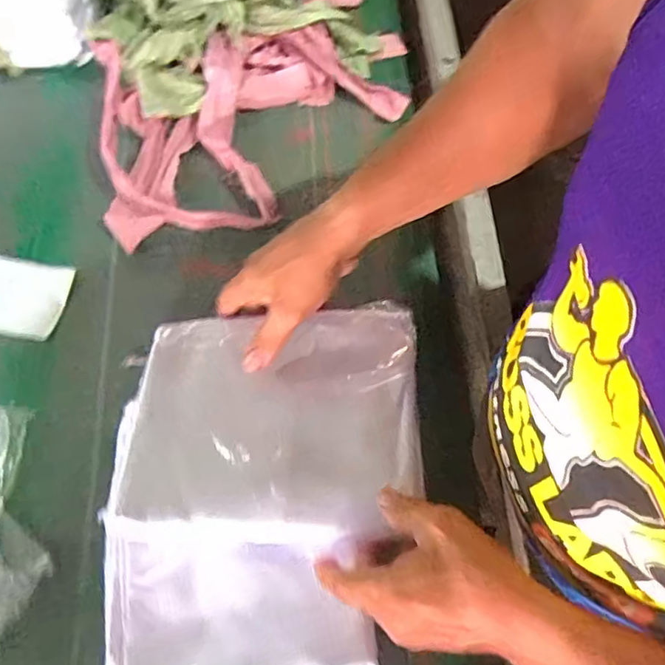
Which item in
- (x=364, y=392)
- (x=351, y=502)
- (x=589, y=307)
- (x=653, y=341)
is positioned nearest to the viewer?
(x=653, y=341)

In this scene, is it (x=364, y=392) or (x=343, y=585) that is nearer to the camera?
(x=343, y=585)

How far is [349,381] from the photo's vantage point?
1.602 feet

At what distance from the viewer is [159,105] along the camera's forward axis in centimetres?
70.1

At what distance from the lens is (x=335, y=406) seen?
1.562 ft

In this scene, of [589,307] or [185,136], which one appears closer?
[589,307]

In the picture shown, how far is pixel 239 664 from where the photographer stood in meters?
0.424

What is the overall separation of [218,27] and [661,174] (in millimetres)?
621

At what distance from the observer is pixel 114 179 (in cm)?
67.1

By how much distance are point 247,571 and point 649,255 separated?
0.364 meters

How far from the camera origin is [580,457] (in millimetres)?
307

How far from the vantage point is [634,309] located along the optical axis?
0.839ft

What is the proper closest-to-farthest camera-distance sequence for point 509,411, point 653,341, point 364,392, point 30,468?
point 653,341
point 509,411
point 364,392
point 30,468

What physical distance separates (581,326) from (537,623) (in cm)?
17.6

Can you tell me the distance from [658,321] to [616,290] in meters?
0.029

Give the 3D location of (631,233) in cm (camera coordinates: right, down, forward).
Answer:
(13.3, -4.3, 25.5)

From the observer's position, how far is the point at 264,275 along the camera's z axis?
479mm

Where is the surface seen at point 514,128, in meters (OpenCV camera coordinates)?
(0.133, -0.145, 0.427)

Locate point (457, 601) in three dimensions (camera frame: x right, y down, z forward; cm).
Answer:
(7.7, 16.6, 34.2)

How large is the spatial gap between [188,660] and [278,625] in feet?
0.234

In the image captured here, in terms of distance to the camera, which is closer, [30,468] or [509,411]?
[509,411]

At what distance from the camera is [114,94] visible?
2.327ft

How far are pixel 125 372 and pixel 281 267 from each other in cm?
21.6
